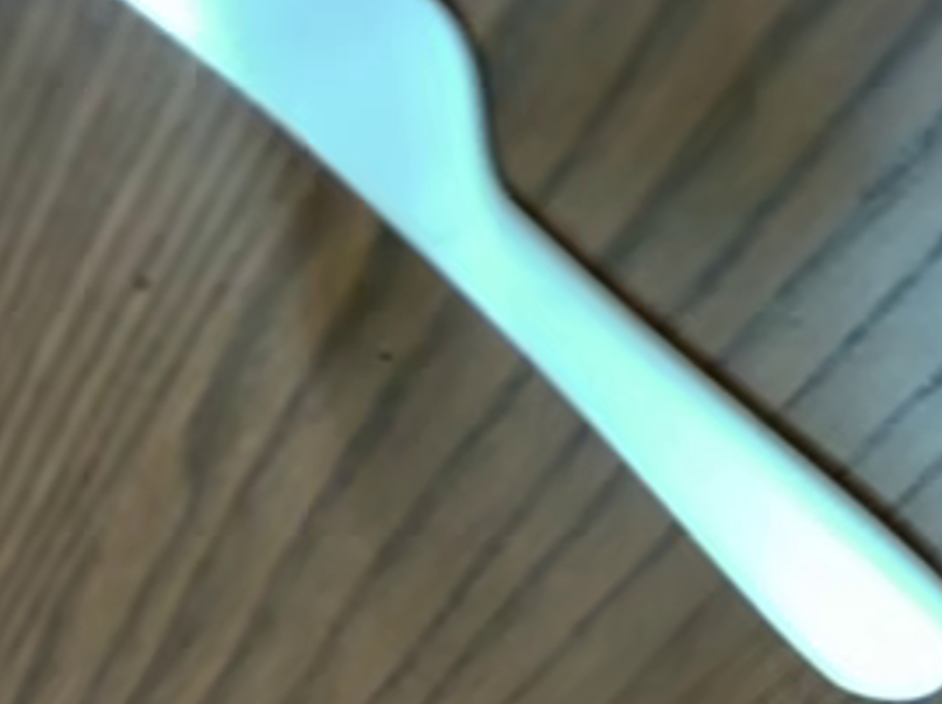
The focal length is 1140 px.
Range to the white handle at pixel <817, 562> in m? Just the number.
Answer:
0.155
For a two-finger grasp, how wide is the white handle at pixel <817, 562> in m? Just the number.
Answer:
0.017
